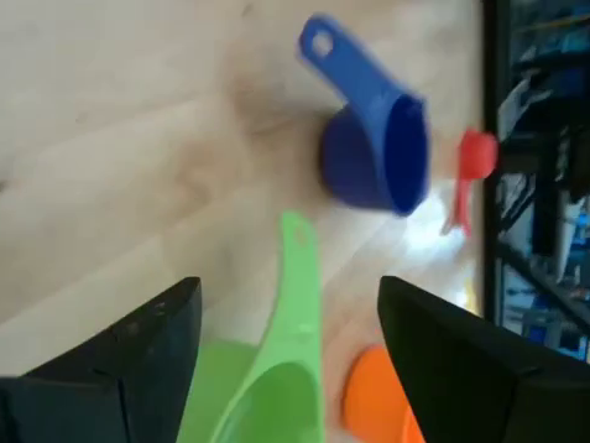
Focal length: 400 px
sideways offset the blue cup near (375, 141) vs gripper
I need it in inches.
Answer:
right 2.1
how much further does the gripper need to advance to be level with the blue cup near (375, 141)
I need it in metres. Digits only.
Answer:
0.120
